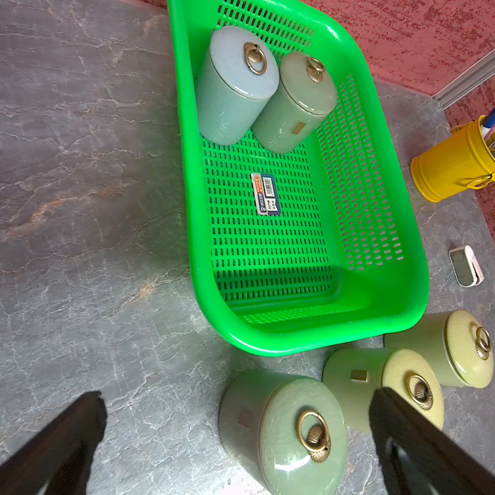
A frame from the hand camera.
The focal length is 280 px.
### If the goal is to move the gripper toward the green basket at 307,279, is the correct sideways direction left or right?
Right.

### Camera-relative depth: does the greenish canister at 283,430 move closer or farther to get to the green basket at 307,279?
Farther.

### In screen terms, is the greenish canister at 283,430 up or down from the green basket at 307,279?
Down.

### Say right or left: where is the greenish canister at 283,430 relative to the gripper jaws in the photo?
Right.

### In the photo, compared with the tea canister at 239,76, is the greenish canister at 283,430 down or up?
Down.

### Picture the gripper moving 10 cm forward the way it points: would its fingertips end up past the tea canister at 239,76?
No.

